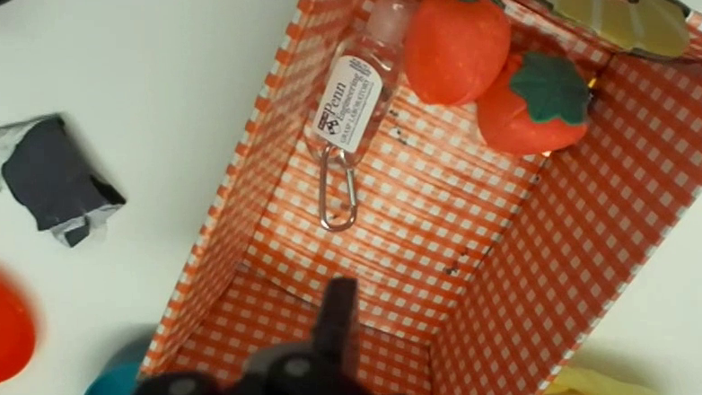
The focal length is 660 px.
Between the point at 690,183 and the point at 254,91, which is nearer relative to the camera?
the point at 690,183

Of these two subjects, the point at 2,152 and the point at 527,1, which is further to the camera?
the point at 2,152

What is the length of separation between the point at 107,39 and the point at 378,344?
23.1 centimetres

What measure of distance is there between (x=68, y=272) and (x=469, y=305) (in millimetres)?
247

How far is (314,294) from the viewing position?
1.330 feet

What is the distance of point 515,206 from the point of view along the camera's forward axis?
0.375 m

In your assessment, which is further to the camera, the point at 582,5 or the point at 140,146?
the point at 140,146

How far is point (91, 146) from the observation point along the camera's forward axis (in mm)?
384

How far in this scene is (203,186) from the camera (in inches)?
15.38

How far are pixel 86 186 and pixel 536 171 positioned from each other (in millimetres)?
253

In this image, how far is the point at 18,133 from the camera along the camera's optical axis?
1.239 feet

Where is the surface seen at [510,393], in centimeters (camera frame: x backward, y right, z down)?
(-32.7, 8.1, 10.0)

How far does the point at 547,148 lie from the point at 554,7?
115mm

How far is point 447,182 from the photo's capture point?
1.213ft

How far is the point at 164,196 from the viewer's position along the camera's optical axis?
0.395 metres

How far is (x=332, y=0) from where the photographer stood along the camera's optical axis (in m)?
0.265

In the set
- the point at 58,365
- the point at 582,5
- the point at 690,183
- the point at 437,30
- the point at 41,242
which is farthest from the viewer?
the point at 58,365

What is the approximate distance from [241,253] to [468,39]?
0.179 m

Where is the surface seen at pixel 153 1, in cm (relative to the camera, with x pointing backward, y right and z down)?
(-35.0, -10.0, -10.0)

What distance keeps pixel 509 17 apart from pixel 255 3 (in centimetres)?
13.0

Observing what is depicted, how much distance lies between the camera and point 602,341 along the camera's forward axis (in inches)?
16.49

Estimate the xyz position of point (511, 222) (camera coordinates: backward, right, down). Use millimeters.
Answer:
(-377, 94, 14)

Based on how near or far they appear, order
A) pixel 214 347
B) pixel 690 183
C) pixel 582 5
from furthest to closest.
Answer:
1. pixel 214 347
2. pixel 690 183
3. pixel 582 5
